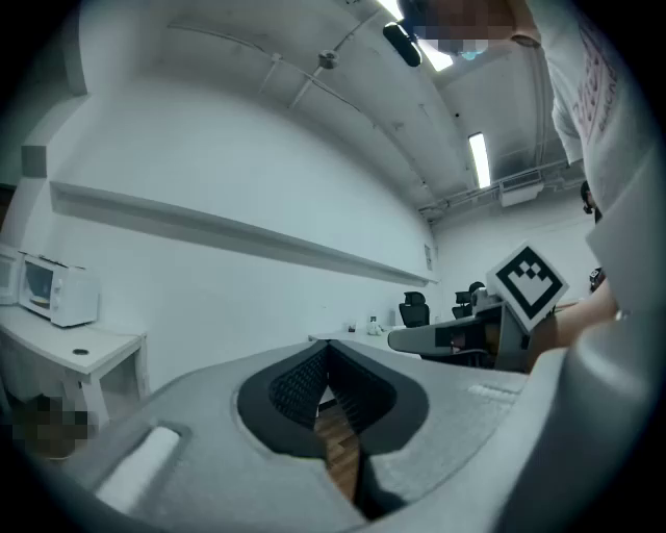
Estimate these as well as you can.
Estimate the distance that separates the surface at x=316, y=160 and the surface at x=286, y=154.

1.1 feet.

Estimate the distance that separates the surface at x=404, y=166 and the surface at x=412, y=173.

0.8 feet.

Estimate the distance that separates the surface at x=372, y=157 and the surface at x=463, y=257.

10.2 feet.

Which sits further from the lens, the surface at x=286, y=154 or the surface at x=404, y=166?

The surface at x=404, y=166.

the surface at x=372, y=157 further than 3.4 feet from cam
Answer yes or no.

Yes.

